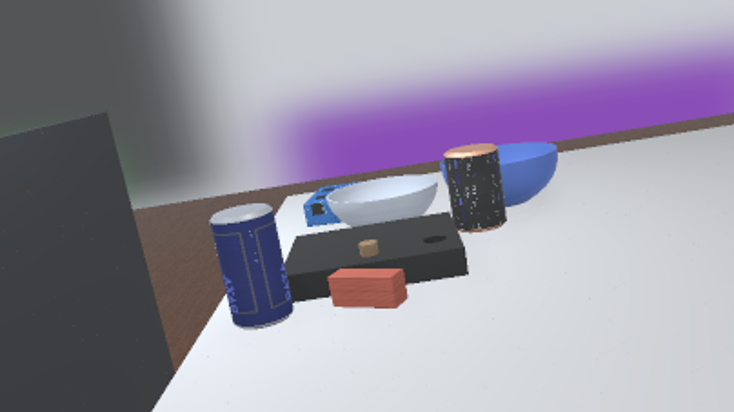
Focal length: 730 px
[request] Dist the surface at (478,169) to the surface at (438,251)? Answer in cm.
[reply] 19.0
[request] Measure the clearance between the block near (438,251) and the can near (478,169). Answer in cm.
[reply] 1.1
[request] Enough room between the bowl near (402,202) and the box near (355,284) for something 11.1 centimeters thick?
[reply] Yes.
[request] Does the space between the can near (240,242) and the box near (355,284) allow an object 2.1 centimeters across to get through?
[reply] Yes.
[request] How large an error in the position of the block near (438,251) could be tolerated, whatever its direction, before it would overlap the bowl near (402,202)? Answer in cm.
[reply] 2.6
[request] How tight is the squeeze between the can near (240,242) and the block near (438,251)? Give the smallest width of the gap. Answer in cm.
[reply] 0.8
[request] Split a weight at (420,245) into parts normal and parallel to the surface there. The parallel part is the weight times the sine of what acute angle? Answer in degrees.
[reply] 4
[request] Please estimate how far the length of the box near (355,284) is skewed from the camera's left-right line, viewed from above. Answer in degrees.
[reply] 29
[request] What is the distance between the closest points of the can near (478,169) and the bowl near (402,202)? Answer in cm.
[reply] 3.3
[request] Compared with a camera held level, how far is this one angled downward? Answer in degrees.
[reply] 12
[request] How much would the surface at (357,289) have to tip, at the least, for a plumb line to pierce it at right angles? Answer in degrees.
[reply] 90
